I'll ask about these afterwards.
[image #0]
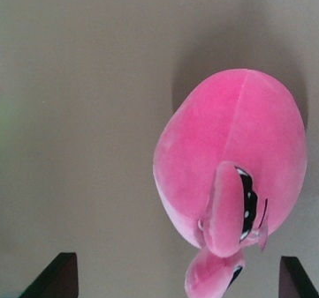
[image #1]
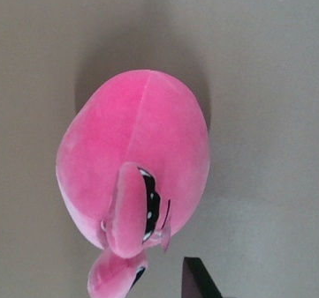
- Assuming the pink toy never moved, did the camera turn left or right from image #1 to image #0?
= left
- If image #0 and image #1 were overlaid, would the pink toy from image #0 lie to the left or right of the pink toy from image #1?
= right
